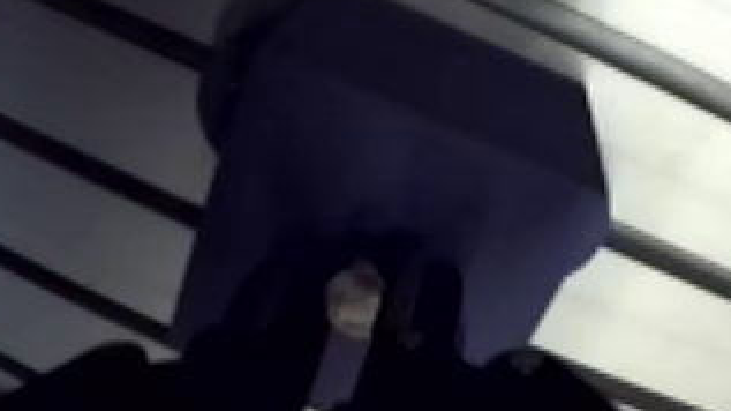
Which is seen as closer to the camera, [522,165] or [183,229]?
[522,165]

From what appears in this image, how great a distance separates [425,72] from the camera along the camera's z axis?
18.9 centimetres

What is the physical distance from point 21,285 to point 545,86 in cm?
19.9

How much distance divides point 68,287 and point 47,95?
0.073 m

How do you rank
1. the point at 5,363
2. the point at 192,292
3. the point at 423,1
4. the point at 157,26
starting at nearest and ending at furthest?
the point at 192,292
the point at 423,1
the point at 157,26
the point at 5,363

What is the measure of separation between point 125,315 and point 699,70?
0.205m

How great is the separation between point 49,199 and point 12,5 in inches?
2.56

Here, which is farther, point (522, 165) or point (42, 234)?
point (42, 234)

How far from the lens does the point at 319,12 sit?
19.8cm

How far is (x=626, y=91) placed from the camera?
0.227 metres

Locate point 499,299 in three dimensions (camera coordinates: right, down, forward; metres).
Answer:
(0.028, 0.019, 0.182)

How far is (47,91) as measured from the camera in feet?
0.864

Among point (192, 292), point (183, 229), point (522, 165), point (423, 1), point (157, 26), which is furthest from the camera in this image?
point (183, 229)

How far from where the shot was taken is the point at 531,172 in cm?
17.0

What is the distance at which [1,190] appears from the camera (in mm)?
285

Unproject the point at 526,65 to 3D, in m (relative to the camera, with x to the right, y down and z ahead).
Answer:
(0.041, -0.036, 0.223)

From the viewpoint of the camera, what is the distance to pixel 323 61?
173 mm

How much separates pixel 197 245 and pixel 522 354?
84 mm

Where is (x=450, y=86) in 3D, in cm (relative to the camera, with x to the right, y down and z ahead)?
(1.8, -2.5, 18.7)

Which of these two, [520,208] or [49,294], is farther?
[49,294]

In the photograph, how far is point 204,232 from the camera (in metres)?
0.185

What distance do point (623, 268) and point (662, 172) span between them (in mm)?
33

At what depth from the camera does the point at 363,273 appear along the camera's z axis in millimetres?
180
